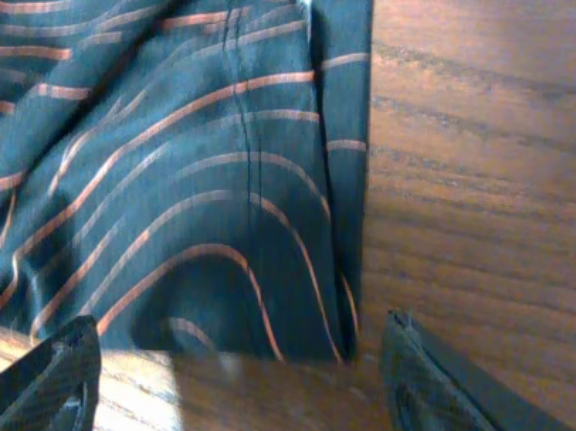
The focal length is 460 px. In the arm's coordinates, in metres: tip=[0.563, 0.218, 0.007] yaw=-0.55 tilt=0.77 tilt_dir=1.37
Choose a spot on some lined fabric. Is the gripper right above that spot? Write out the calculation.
Lined fabric: at (78, 102)
Going straight down, the gripper lands at: (249, 350)
Gap right in the picture ≈ -0.052 m
Gap up in the picture ≈ 0.067 m
Picture right, in the arm's axes = (cos(yaw), sin(yaw)) = (cos(-0.55), sin(-0.55)) = (0.853, -0.523)
Picture up, in the arm's axes = (-sin(yaw), cos(yaw)) = (0.523, 0.853)
Move = gap right × picture right + gap up × picture up = -0.052 × (0.853, -0.523) + 0.067 × (0.523, 0.853) = (-0.009, 0.084) m
Goal = tip + move = (0.563, 0.218) + (-0.009, 0.084) = (0.554, 0.302) m
Distance to move = √((-0.009)² + 0.084²) = 0.084 m
Lined up (within 0.02 m)? 0.084 ≥ 0.02, so no
